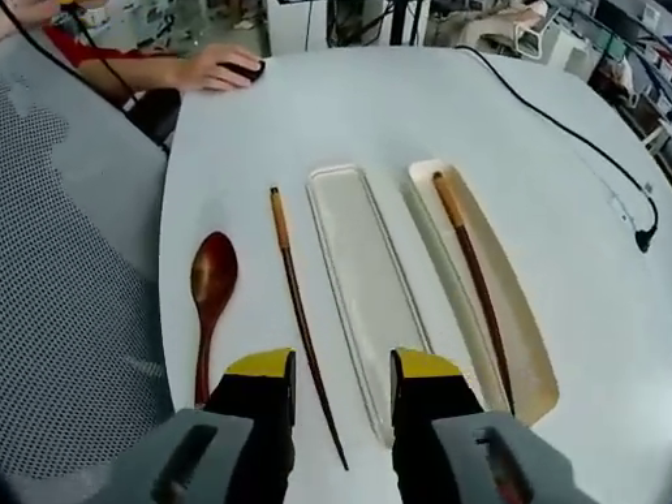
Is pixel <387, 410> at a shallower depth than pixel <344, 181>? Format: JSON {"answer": true}
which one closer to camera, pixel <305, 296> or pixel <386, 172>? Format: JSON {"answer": "pixel <305, 296>"}
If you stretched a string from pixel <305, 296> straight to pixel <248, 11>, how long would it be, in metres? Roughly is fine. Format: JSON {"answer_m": 4.35}
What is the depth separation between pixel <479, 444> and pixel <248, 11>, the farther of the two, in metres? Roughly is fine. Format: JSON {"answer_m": 2.57}
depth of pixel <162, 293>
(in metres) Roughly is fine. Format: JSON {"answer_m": 0.20}
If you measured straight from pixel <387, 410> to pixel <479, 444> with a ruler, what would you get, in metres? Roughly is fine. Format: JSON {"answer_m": 0.13}
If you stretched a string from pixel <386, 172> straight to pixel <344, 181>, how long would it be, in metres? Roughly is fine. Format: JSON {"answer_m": 0.04}
